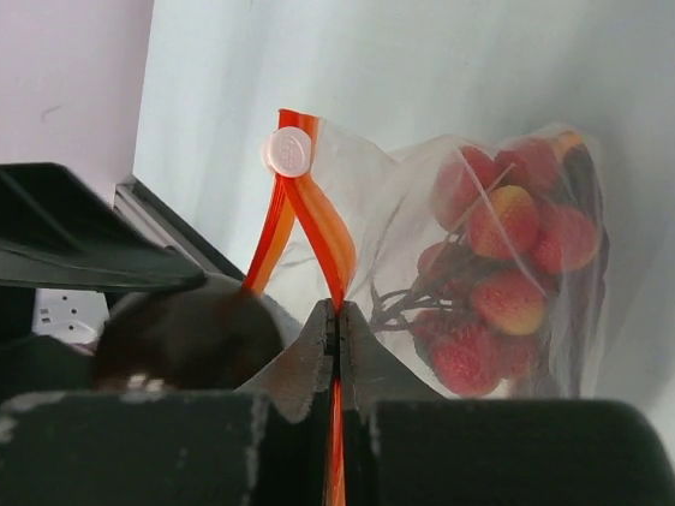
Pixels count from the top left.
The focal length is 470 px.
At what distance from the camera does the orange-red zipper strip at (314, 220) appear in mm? 144
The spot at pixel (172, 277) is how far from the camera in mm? 164
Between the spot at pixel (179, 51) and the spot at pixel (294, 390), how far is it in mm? 703
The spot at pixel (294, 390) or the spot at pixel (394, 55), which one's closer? spot at pixel (294, 390)
